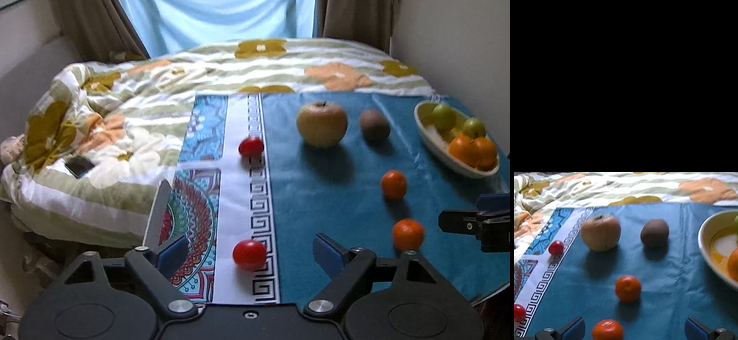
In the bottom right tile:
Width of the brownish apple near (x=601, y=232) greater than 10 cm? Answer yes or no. no
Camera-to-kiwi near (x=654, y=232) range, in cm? 30.5 cm
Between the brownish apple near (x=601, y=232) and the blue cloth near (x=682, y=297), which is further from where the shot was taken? the brownish apple
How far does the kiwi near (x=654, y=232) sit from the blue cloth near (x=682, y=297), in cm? 11.8 cm
